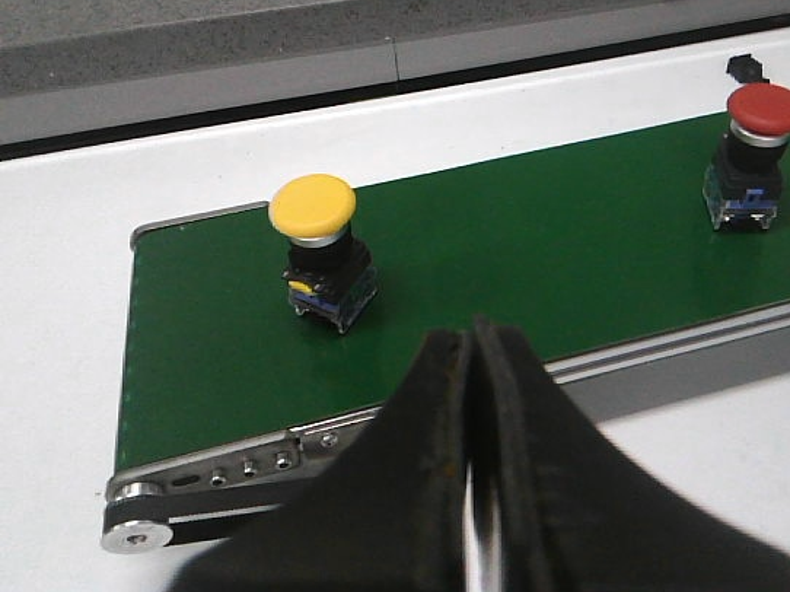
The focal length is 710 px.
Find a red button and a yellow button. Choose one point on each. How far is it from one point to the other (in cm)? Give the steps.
Red button: pixel (765, 108), depth: about 35.0 cm
Yellow button: pixel (312, 206), depth: about 31.0 cm
Offset across the image: about 21.8 cm
Depth offset = 35.0 - 31.0 = 4.0 cm
Distance = sqrt(offset across the image^2 + depth offset^2) = sqrt(21.8^2 + 4.0^2) = 22.2 cm
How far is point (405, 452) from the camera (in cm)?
7.8
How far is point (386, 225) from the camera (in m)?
0.411
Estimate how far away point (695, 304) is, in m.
0.361
